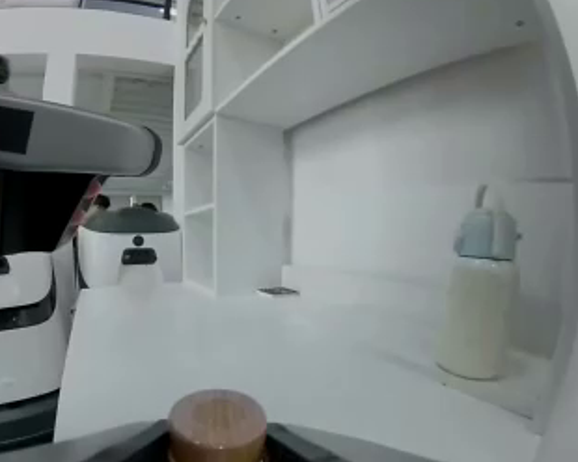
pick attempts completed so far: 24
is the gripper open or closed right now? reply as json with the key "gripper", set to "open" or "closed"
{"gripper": "closed"}

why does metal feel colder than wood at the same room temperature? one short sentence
metal conducts heat away from your skin faster than wood does.

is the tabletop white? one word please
yes

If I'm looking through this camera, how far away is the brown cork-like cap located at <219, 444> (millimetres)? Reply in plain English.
Approximately 70 mm.

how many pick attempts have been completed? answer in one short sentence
24 pick attempts have been completed so far.

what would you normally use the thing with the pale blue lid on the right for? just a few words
holding drinks

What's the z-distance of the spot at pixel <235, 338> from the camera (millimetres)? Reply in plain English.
426 mm, roughly.

